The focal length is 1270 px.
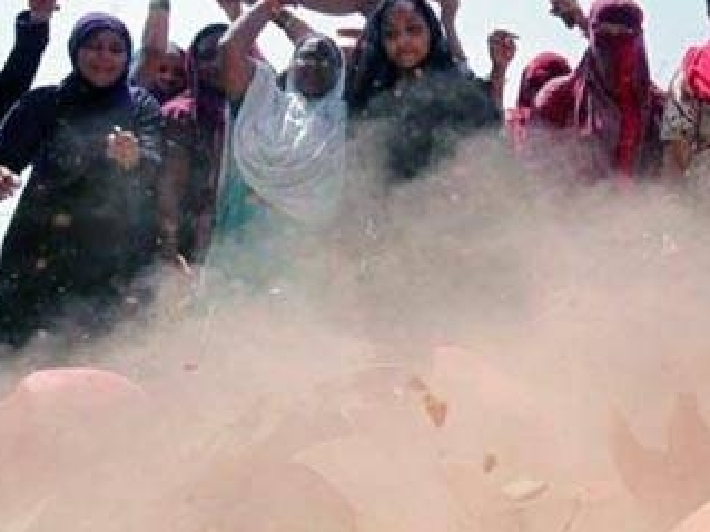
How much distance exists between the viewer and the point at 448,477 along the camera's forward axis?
259 centimetres

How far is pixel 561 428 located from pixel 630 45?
2666 millimetres

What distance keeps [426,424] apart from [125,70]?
2.64 meters

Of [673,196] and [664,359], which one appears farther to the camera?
[673,196]

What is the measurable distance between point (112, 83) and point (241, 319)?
1189 millimetres

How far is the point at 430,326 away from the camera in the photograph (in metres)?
4.22

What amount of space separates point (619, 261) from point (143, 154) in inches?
72.4

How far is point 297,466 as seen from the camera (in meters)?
2.60

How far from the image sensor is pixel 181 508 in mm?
2673

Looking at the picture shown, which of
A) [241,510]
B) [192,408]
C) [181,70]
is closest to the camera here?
[241,510]

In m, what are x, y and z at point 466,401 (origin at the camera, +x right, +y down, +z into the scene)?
(0.25, 0.30, 2.84)

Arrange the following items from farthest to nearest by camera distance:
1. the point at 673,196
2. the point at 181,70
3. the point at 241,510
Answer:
the point at 181,70
the point at 673,196
the point at 241,510

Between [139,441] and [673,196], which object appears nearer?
[139,441]

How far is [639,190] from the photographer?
4.58 m

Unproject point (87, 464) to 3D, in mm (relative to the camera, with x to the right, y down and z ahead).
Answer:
(-573, 428, 2915)

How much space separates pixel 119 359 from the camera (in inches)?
175

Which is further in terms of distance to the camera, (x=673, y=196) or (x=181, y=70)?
(x=181, y=70)

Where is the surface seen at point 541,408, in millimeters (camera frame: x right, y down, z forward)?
(427, 326, 2892)

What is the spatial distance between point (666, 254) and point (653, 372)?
0.83m

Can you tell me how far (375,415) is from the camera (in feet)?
9.04

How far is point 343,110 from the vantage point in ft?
15.1

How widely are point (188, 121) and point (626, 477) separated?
3.00 meters

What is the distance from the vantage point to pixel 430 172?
4.44 m
